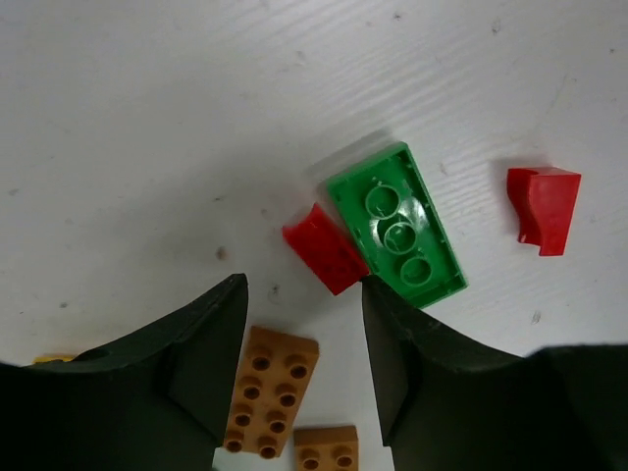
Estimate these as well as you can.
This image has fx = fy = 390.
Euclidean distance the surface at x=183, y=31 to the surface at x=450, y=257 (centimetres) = 12.6
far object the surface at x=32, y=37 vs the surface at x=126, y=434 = surface at x=32, y=37
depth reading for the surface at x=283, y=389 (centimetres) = 16.6
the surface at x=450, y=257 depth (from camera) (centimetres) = 15.1
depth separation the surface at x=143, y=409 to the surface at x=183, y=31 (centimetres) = 6.1
